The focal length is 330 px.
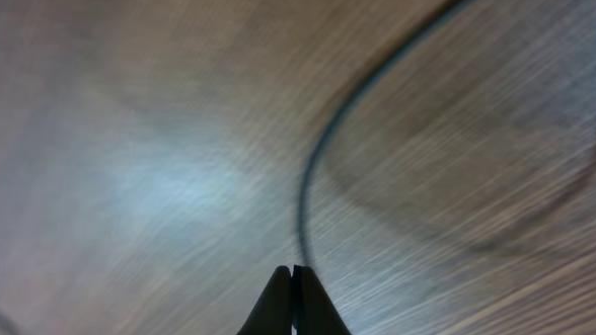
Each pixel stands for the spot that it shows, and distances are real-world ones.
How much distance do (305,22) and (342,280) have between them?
12.4 cm

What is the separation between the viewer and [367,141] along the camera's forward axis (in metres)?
0.138

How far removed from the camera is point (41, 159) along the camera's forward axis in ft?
0.577

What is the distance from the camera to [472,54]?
0.118 metres

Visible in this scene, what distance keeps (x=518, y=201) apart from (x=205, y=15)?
0.491 feet

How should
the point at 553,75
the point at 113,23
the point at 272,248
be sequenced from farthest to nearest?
the point at 272,248, the point at 113,23, the point at 553,75

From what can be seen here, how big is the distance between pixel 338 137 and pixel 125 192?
0.384 ft

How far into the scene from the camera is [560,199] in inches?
5.23

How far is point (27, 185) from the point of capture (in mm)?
186

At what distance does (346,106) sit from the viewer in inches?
5.30

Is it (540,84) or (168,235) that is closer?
(540,84)

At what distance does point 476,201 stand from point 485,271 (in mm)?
37

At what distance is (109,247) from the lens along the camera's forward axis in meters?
0.192

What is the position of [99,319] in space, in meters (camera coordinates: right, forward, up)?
(-0.134, 0.221, -0.103)

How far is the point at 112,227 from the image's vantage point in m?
0.186

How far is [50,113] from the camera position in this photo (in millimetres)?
163

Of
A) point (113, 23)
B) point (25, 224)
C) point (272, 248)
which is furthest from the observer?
point (25, 224)

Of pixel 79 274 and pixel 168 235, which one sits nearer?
pixel 168 235

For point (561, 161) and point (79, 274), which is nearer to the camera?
point (561, 161)

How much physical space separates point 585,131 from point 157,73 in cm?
17.3

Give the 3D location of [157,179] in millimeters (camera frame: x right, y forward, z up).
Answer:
(-71, 167, -6)

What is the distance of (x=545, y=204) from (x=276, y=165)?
0.114 m

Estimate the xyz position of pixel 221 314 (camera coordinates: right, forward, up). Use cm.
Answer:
(-4.6, 19.6, -8.7)
